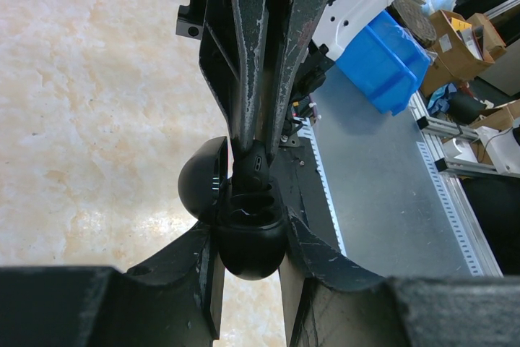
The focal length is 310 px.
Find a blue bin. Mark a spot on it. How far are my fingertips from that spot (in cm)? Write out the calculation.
Where the fingertips would meet: at (251, 214), depth ≈ 14.9 cm
Blue bin: at (383, 61), depth ≈ 67.4 cm
Ahead = object depth - fingertip depth = 67.4 - 14.9 = 52.5 cm
Right of the fingertips ≈ 28.6 cm
Down from the fingertips ≈ -26.2 cm
Straight-line distance = sqrt(ahead^2 + right^2 + down^2) = sqrt(52.5^2 + 28.6^2 + (-26.2)^2) = 65.3 cm
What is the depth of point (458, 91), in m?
2.81
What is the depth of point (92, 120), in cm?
40.0
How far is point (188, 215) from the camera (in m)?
0.41
